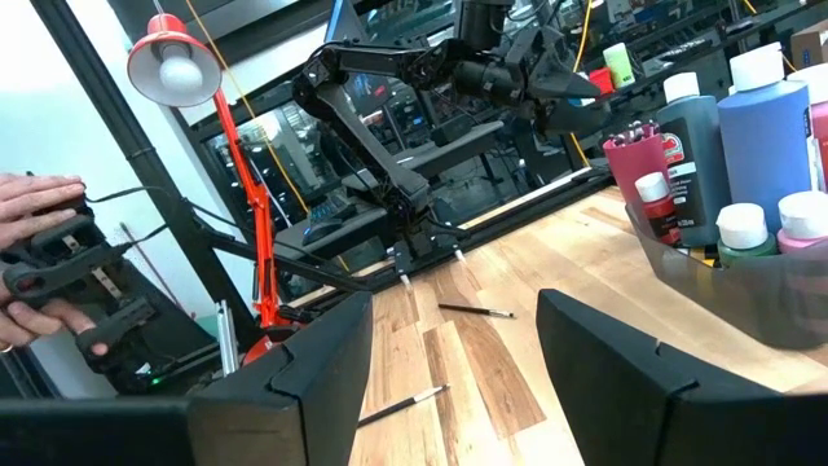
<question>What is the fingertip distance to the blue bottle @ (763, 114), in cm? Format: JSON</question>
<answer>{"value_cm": 29.6}</answer>
